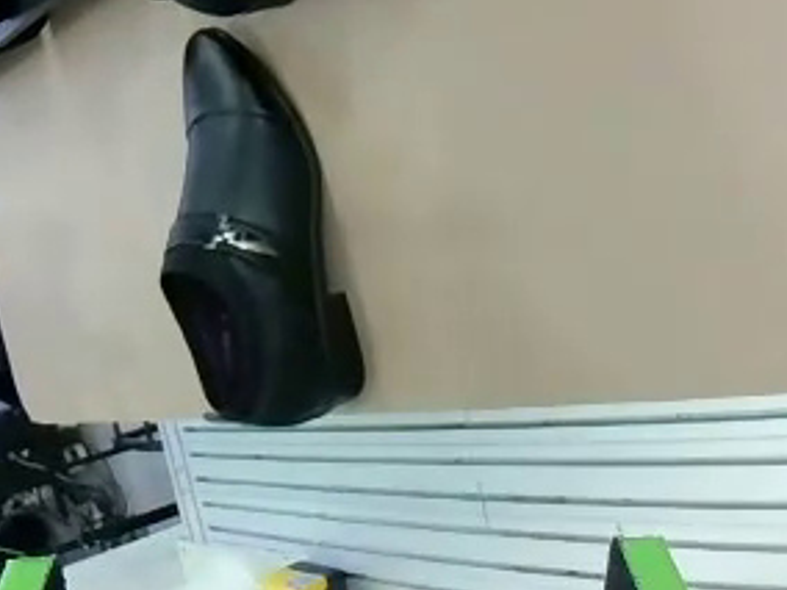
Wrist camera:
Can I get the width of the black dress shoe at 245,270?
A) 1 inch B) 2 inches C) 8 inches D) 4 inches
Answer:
D)
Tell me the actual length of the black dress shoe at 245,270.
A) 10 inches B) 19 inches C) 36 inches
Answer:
A)
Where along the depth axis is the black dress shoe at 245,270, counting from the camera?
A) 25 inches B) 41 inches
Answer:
A)
